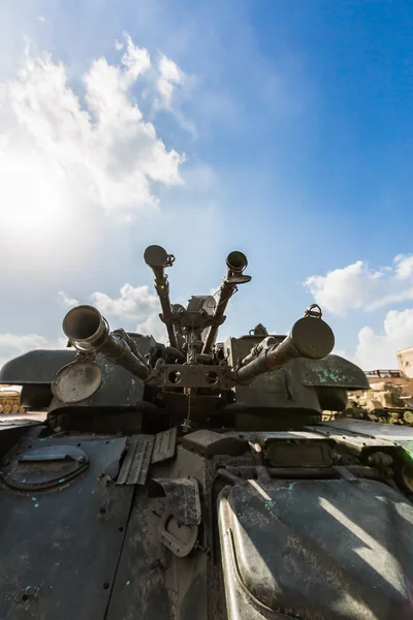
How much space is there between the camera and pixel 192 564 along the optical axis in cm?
241

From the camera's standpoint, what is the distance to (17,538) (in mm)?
2717

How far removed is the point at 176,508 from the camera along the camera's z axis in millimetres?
2473

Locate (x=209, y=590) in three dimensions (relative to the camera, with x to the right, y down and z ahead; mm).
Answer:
(18, 2002, 2242)

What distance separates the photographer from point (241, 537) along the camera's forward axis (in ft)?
6.56

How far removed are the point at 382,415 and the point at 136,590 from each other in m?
9.95

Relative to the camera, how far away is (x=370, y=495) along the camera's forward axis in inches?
93.0

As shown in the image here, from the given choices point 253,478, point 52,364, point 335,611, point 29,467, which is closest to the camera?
point 335,611

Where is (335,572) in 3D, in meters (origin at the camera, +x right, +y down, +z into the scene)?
(0.72, 1.47, 1.76)

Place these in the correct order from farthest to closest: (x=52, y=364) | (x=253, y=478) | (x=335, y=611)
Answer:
(x=52, y=364)
(x=253, y=478)
(x=335, y=611)

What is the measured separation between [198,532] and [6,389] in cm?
1872

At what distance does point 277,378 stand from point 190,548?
2956 mm

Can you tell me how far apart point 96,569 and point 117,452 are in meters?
1.10

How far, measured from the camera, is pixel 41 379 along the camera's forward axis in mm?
4809

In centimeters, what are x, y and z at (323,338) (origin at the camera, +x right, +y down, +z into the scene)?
(82, 20, 219)

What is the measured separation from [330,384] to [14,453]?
181 inches

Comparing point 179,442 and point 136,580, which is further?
point 179,442

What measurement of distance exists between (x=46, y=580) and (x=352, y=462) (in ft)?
9.20

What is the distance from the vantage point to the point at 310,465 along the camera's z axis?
284 centimetres

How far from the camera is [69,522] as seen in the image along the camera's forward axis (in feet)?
9.29

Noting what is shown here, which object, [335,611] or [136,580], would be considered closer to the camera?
[335,611]

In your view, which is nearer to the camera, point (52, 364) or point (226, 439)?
point (226, 439)

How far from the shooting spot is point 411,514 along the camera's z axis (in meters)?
2.19
